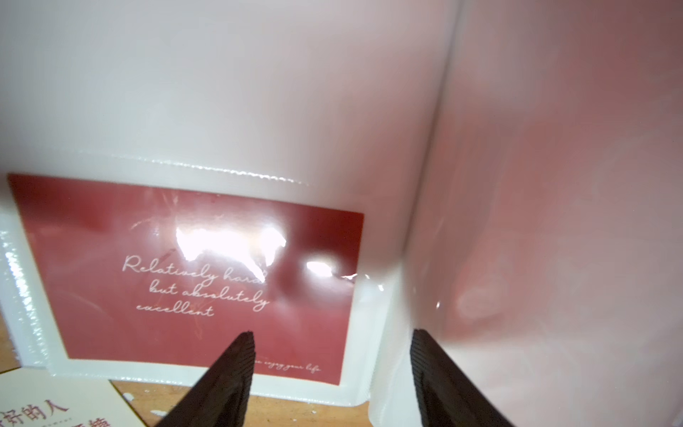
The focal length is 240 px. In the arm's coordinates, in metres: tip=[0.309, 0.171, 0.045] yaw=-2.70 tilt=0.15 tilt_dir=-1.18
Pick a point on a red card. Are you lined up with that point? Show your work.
Red card: pixel (169, 270)
Where the gripper would land: (336, 303)
Error right in the image: about -0.078 m
Error up in the image: about 0.017 m
Image right, in the arm's axes = (cos(yaw), sin(yaw)) = (cos(-2.70), sin(-2.70)) = (-0.904, -0.427)
Image up, in the arm's axes = (-sin(yaw), cos(yaw)) = (0.427, -0.904)
Move = error right * image right + error up * image up = -0.078 * (-0.904, -0.427) + 0.017 * (0.427, -0.904) = (0.078, 0.018) m
New position = tip + move = (0.309, 0.171) + (0.078, 0.018) = (0.387, 0.189) m
Length of the move = sqrt(0.078^2 + 0.018^2) = 0.080 m
Lined up (within 0.02 m)? 0.080 >= 0.02, so no
